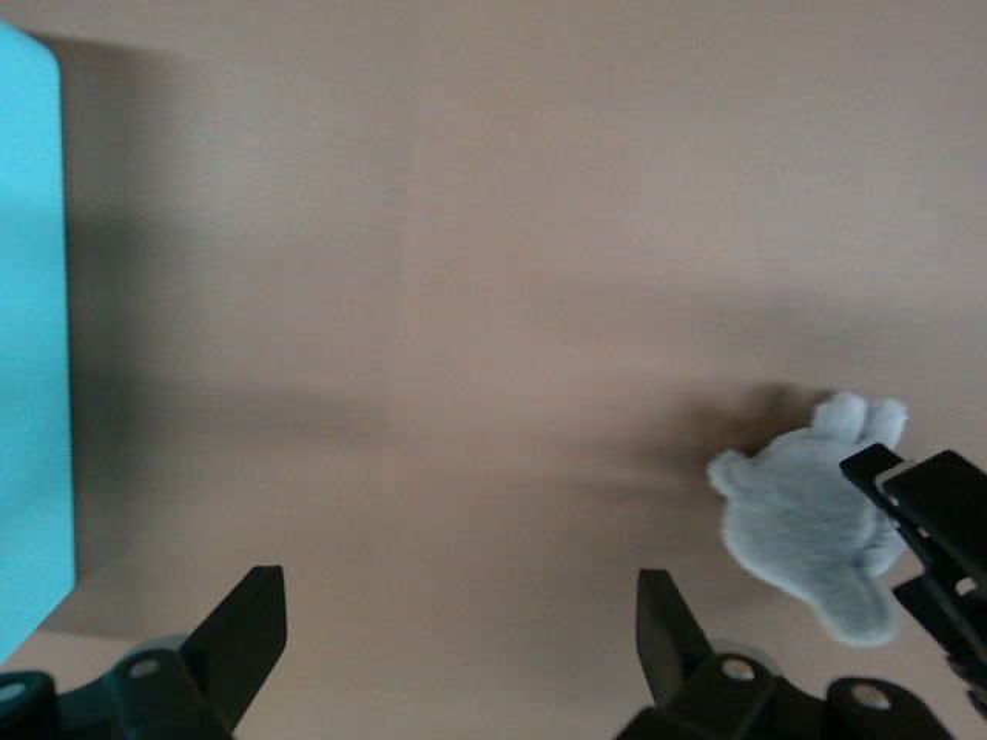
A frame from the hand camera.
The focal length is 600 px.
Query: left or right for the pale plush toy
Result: Aligning the TCP with the pale plush toy requires a shift to the right.
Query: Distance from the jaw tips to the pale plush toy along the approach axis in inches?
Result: The axial distance from the jaws to the pale plush toy is 5.0 in.
